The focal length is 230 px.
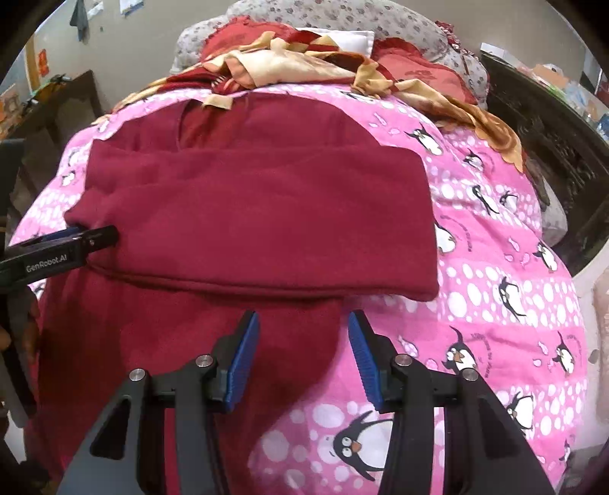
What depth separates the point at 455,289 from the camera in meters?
0.189

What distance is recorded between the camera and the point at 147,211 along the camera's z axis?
0.180 metres

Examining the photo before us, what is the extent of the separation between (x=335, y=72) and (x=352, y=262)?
1.158 feet

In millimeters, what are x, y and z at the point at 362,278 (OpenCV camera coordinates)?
(35, 14, 141)

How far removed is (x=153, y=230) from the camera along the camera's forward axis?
170mm

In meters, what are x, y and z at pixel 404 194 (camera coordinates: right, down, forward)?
(0.080, -0.050, 0.173)

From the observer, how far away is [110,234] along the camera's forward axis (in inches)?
6.06

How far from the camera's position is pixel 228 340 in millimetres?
89

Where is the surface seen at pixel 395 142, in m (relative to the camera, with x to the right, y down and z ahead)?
(0.109, -0.138, 0.246)

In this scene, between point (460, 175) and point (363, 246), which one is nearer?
point (363, 246)

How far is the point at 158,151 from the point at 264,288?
24.6 centimetres

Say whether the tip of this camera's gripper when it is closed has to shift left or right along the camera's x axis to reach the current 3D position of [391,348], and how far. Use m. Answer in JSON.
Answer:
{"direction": "right", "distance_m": 0.034}

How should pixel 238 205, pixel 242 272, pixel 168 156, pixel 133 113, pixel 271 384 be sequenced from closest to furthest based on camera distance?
pixel 271 384 < pixel 242 272 < pixel 238 205 < pixel 168 156 < pixel 133 113

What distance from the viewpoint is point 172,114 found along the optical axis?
0.241 metres

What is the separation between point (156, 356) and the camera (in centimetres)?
13.0

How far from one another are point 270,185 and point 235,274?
8.5cm

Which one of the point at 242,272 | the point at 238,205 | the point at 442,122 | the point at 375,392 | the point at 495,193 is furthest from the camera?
the point at 442,122

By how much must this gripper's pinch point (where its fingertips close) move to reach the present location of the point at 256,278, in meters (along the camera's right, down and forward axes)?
(-0.032, -0.022, 0.017)

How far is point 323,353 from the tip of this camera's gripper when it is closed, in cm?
2.6

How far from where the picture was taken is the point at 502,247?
0.212 meters

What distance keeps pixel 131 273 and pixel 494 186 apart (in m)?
0.550

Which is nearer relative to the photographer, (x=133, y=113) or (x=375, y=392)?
(x=375, y=392)

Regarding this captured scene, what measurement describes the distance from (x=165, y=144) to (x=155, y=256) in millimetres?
178

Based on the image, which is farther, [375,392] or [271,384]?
[271,384]

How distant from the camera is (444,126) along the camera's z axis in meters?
0.379

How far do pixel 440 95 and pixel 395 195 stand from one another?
1.229 ft

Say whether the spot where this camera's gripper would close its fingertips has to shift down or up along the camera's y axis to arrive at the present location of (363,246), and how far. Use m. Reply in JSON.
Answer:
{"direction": "up", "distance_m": 0.043}
